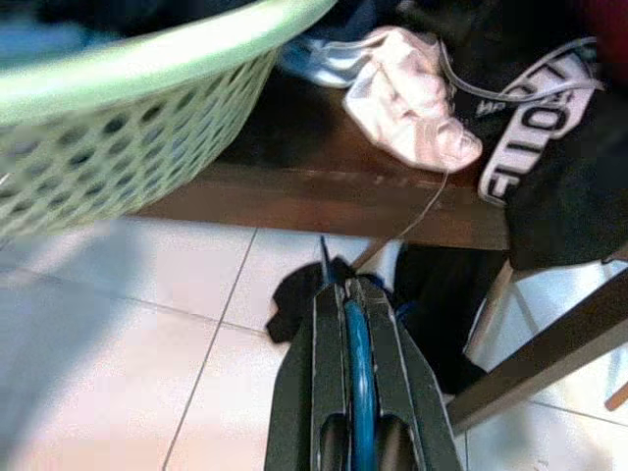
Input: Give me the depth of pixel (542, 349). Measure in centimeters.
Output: Roughly 48.9 centimeters
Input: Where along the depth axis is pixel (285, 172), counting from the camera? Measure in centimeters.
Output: Roughly 22.2 centimeters
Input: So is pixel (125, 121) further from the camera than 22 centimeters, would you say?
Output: No
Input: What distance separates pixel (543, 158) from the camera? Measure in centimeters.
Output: Roughly 20.2 centimeters
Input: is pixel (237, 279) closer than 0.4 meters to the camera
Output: No
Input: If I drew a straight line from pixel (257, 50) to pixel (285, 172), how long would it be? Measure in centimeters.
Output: Roughly 10.0 centimeters
